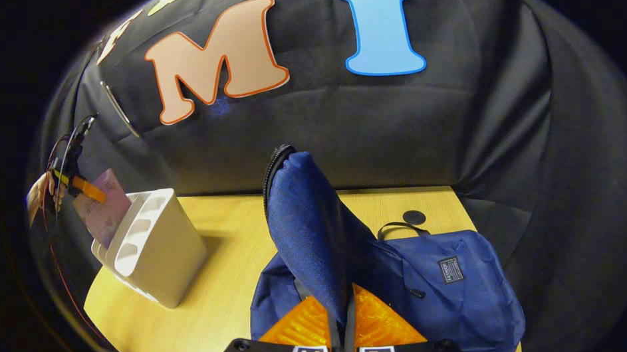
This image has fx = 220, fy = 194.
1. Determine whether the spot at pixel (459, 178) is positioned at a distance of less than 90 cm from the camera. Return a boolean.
true
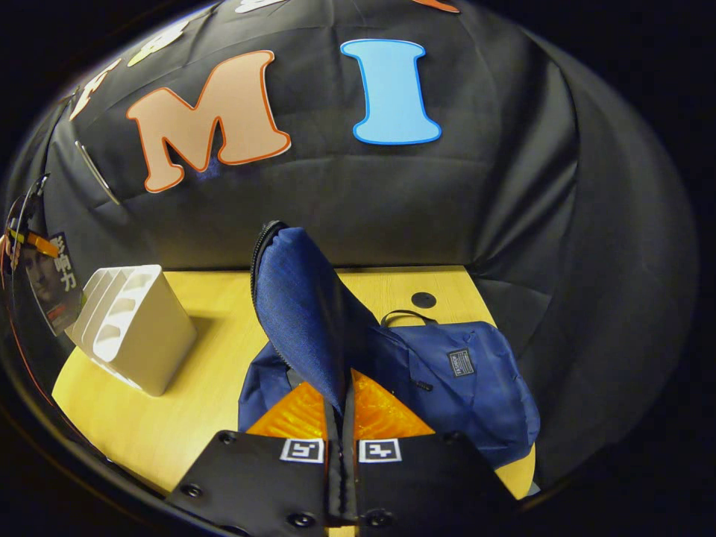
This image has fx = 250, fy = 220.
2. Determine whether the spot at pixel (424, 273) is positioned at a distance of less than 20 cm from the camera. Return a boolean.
false
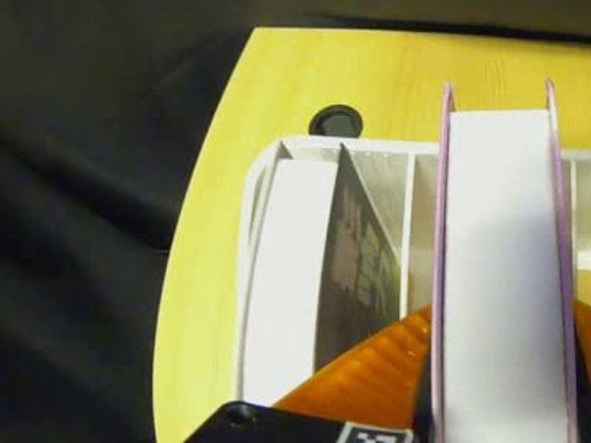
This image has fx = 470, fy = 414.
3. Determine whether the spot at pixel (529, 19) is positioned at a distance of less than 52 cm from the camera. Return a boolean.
true
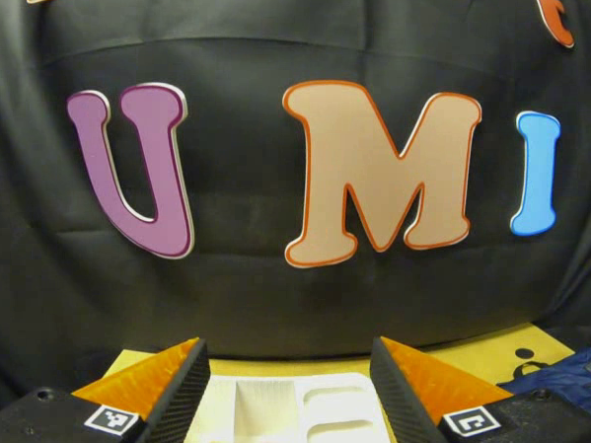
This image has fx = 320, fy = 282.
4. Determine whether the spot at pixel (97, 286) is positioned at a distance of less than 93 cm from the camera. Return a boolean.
true
